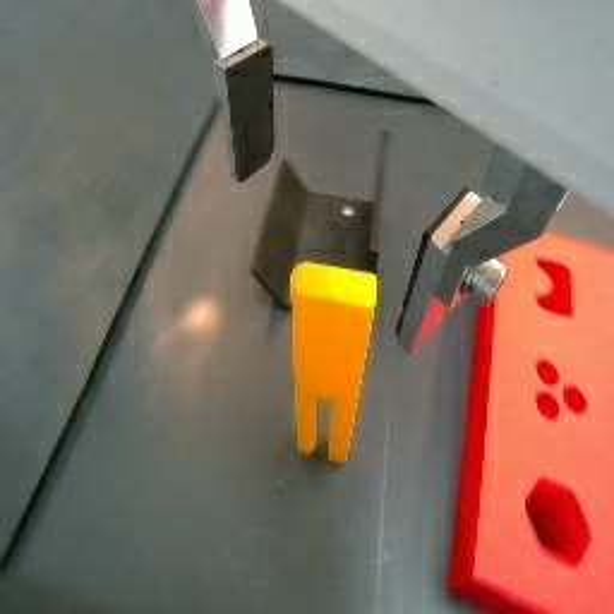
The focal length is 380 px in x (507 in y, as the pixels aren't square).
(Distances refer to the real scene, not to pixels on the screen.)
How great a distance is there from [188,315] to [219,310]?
2.9 cm

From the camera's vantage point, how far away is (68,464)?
0.29 meters

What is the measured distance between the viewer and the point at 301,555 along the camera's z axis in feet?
0.85

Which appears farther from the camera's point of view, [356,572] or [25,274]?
[25,274]

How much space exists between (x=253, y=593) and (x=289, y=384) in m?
0.12

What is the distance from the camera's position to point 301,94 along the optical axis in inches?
20.21

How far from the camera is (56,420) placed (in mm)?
290

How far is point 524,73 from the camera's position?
6.0 centimetres

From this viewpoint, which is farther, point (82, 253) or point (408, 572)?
point (82, 253)

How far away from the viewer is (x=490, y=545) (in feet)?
0.70

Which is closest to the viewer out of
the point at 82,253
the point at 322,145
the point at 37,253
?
the point at 37,253

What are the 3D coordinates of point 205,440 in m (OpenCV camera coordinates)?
(-0.075, 0.078, 0.297)

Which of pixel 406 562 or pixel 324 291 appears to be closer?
pixel 324 291

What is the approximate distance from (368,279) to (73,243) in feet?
0.92

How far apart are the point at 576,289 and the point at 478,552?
18.5cm

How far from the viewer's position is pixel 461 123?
47.9 centimetres

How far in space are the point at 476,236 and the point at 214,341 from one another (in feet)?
0.90

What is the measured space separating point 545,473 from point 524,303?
102mm

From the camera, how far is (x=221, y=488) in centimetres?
28.0

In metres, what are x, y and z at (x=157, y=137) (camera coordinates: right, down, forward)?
(-0.159, -0.143, 0.415)

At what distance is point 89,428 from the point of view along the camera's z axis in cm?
30.2

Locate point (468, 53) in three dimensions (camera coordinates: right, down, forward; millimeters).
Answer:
(29, -33, 65)

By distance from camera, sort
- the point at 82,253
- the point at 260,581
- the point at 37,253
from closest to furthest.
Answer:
the point at 260,581, the point at 37,253, the point at 82,253
